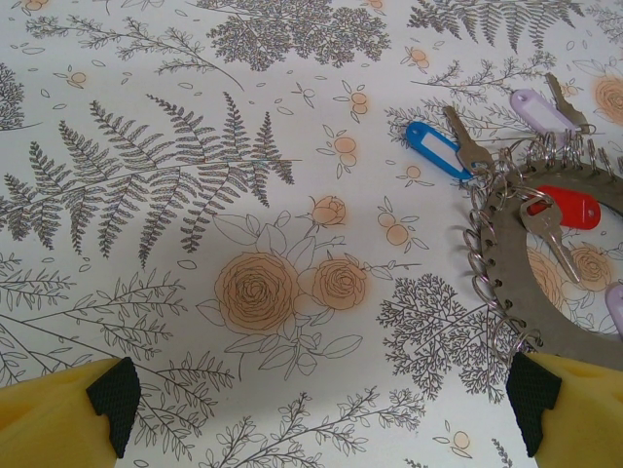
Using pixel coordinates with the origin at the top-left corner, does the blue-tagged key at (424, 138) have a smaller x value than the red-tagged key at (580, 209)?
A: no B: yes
B
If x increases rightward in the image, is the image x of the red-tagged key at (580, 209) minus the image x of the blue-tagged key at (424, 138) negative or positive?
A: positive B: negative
A
